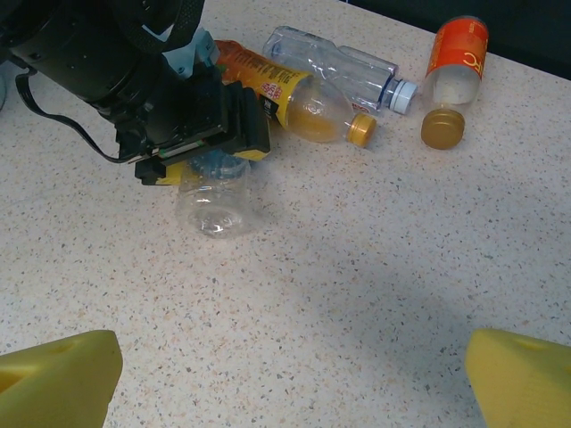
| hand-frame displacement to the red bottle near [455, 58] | 0.172 m to the right, then 0.062 m up, then 0.328 m forward |
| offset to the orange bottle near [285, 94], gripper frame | 0.004 m to the left, then 0.029 m up, then 0.294 m forward |
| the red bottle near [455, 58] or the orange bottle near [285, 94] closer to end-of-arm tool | orange bottle |
